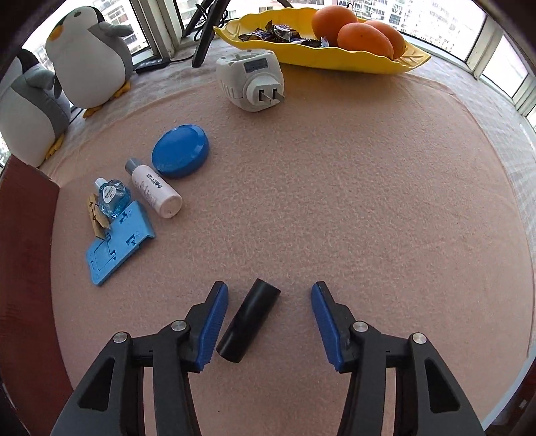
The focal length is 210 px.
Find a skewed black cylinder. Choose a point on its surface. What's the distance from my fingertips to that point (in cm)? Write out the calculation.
Where the fingertips would meet: pixel (270, 290), depth ≈ 12.9 cm
Skewed black cylinder: pixel (250, 324), depth ≈ 10.6 cm
Forward = object depth - fingertip depth = 10.6 - 12.9 = -2.3 cm
Right of the fingertips ≈ -1.1 cm
Down from the fingertips ≈ 1.4 cm
Total distance = √(forward² + right² + down²) = √((-2.3)² + (-1.1)² + 1.4²) = 2.9 cm
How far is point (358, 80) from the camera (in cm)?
18.2
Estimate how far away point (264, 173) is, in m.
0.148
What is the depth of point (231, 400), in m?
0.105
